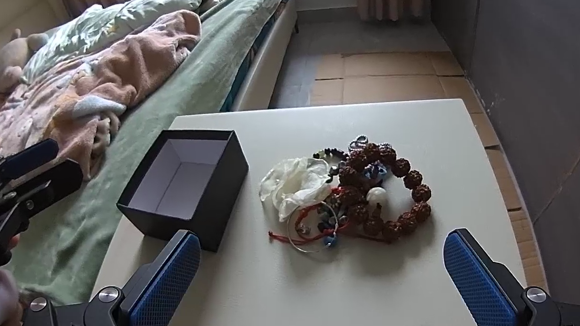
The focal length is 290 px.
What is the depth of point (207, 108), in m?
0.56
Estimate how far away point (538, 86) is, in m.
0.60
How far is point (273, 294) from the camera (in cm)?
22.7
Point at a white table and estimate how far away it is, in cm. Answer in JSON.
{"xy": [365, 321], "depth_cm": 20.2}
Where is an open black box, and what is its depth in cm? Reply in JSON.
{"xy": [183, 187], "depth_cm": 32.3}
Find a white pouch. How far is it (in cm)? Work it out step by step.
Pixel: (291, 186)
Edge pixels: (263, 202), (330, 165)
Size in pixels = sqrt((330 - 263)^2 + (202 - 165)^2) = 77 px
Real size: about 8.1 cm
Depth = focal length * real size / size in pixels = 290 * 8.1 / 77 = 30.5 cm
